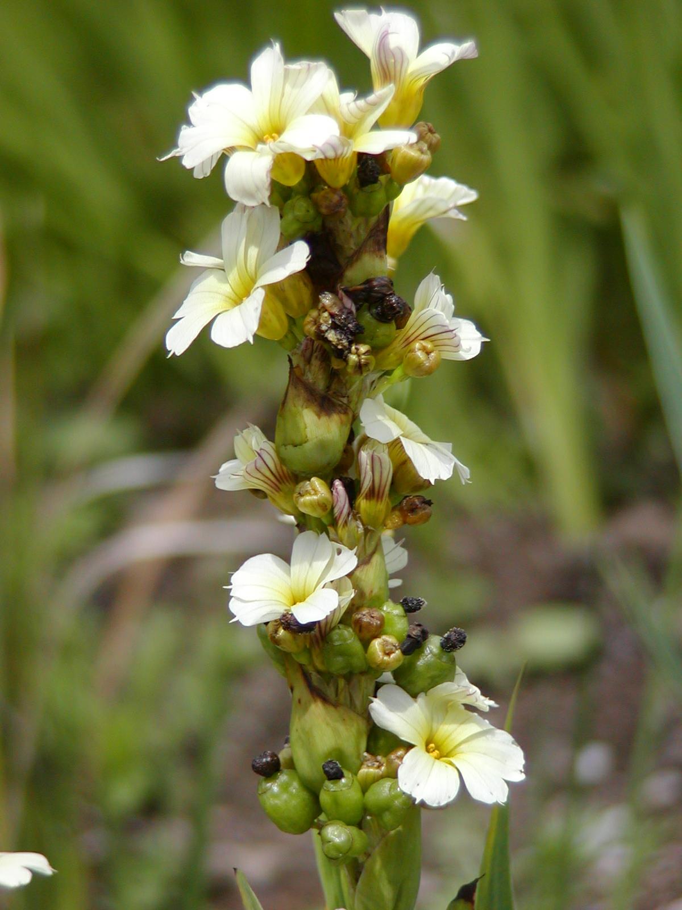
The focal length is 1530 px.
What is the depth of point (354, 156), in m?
0.239
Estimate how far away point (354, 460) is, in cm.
24.6
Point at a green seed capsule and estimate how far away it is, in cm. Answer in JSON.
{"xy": [425, 667], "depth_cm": 24.0}
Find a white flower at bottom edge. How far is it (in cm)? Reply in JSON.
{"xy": [448, 747], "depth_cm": 24.0}
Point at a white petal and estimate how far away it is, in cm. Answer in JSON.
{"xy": [267, 86], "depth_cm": 24.2}
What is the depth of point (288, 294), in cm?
24.3
